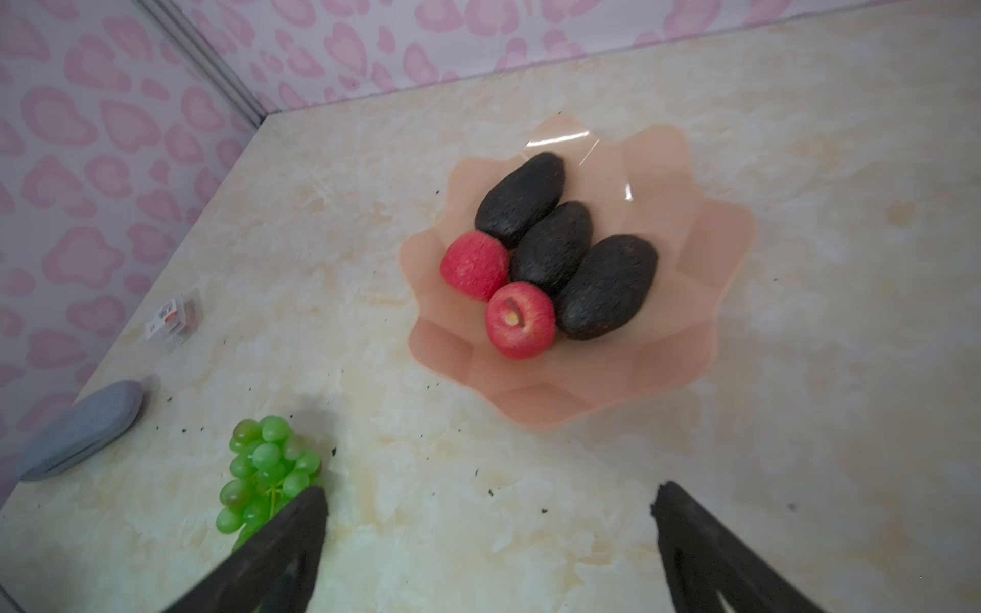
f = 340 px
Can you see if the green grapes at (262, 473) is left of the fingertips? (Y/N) Y.
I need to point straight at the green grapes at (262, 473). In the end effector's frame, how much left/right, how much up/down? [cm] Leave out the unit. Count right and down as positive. [-16.9, 13.7]
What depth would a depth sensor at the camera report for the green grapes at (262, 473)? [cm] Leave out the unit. 26.2
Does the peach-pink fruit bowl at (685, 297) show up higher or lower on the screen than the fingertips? Higher.
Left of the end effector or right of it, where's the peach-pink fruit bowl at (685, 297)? right
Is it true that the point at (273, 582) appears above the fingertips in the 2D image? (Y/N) N.
